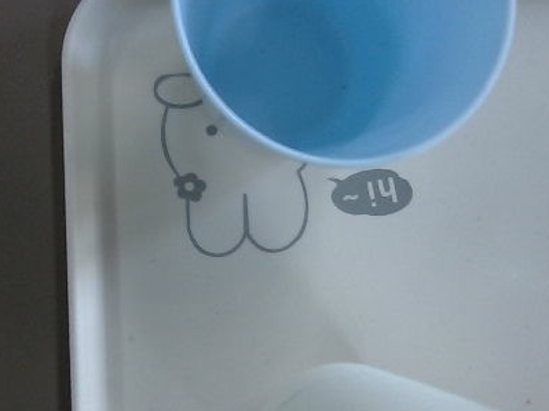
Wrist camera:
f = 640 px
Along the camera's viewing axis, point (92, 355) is 20.3cm out.
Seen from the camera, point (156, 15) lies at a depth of 21.0cm.
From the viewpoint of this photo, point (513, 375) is 23.1cm away.
